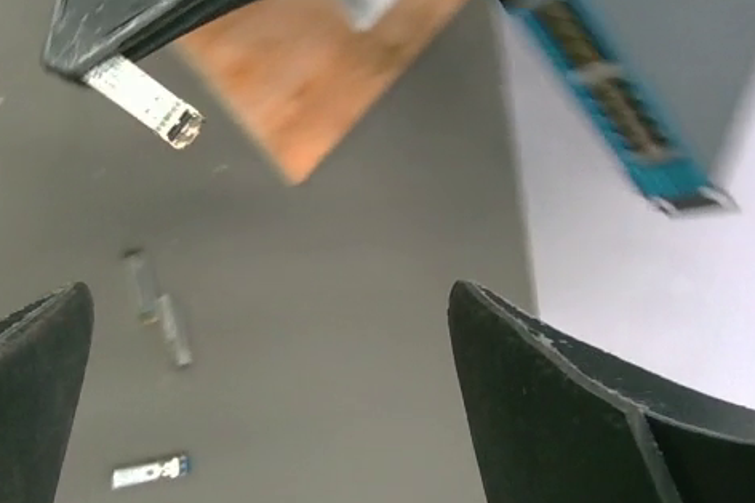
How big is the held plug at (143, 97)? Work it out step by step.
Physical size ≈ 3.9 cm
Edge pixels: (99, 65), (196, 136)
Apparent size = sqrt((196 - 99)^2 + (136 - 65)^2) = 120 px
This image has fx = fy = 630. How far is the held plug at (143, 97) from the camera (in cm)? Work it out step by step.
Depth = focal length * physical size / apparent size = 630 * 3.9 / 120 = 20.5 cm
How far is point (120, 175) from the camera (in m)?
0.497
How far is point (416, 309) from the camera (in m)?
0.636
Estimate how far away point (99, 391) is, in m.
0.462
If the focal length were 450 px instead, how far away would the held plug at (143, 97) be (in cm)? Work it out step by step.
Depth = focal length * physical size / apparent size = 450 * 3.9 / 120 = 14.6 cm
